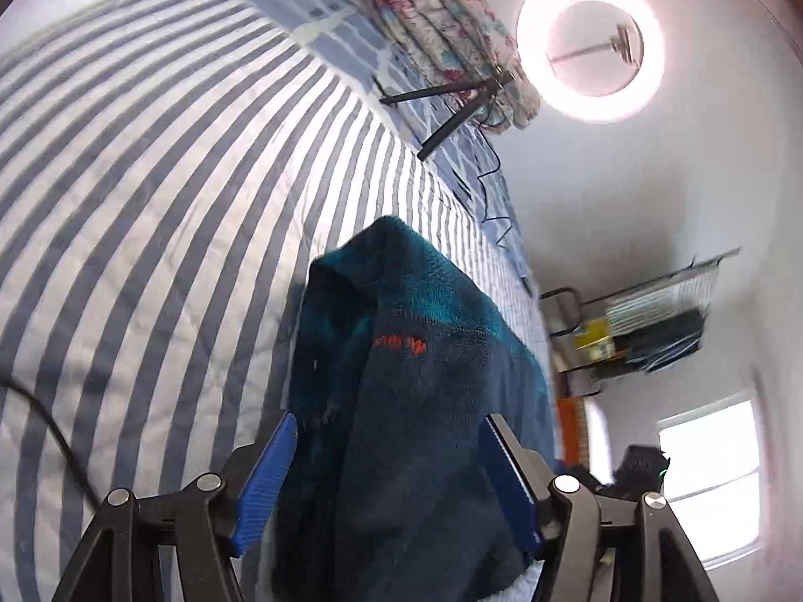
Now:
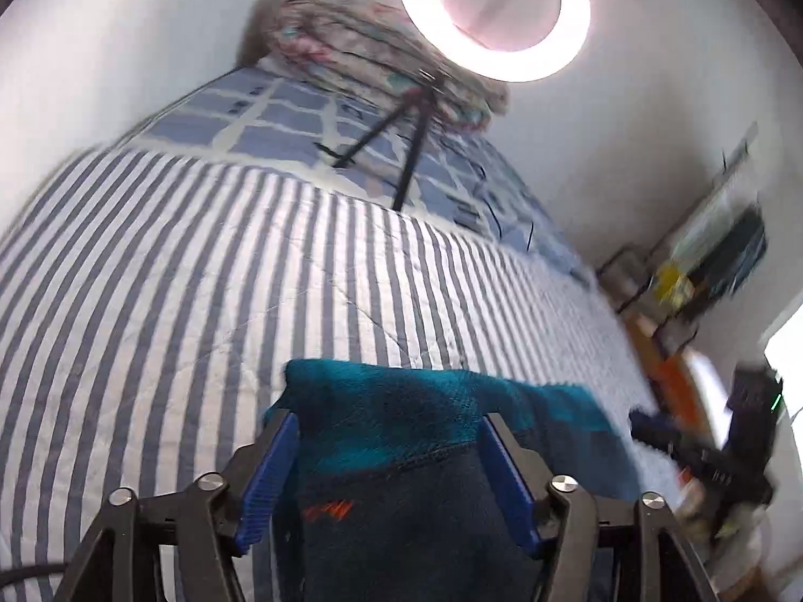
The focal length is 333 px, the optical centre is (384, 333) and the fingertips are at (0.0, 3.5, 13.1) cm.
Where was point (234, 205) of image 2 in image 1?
[311, 88]
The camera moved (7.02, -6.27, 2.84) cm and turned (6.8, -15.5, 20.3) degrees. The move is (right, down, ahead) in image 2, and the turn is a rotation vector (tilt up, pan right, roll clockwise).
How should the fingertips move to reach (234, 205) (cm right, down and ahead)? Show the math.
Match in image 1: (311, 88)
Lens distortion: too large to triangulate
Estimated depth ≈ 27.2 cm
Right of the camera ≈ -14.0 cm
Down from the camera ≈ -12.0 cm
Offset = (right, down, depth) - fingertips = (-14.0, -12.0, 27.2) - (0.0, 3.5, 13.1) = (-14.0, -15.5, 14.1) cm
Between the fingers? no
